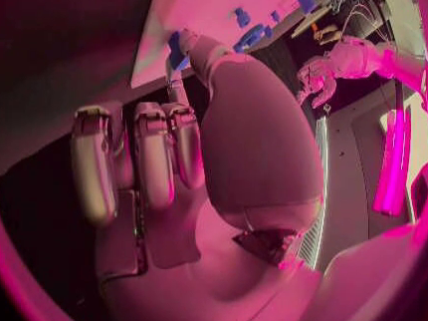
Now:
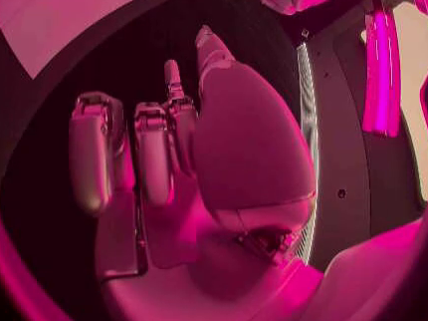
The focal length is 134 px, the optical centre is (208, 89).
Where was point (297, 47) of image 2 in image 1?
[317, 120]
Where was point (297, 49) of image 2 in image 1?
[316, 121]
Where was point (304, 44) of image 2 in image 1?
[324, 118]
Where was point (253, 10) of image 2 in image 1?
[284, 76]
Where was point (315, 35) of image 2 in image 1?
[336, 112]
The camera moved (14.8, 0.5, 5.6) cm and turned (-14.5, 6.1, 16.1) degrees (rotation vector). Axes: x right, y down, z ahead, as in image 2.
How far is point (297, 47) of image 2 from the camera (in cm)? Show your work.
In image 1: (317, 120)
Lens distortion: too large to triangulate
Estimated depth ~ 234.6 cm
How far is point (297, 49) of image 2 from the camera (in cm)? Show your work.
In image 1: (316, 121)
Lens distortion: too large to triangulate
Estimated depth ~ 231.2 cm
